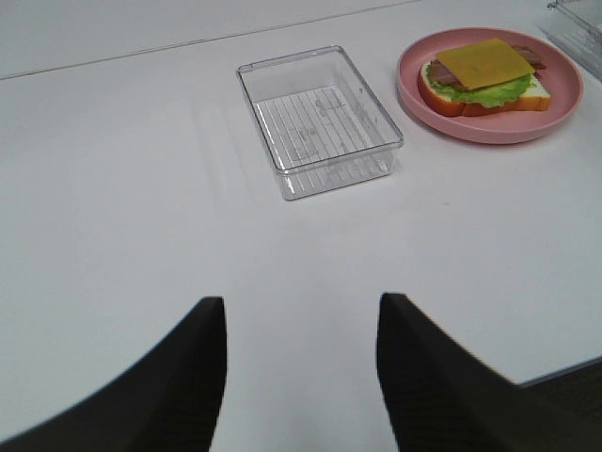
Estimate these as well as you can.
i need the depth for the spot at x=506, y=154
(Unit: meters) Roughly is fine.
0.50 m.

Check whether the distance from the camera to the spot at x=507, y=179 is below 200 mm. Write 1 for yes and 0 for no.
0

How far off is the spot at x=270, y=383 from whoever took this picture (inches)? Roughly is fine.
14 in.

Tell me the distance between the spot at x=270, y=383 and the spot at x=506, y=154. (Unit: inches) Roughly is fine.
14 in.

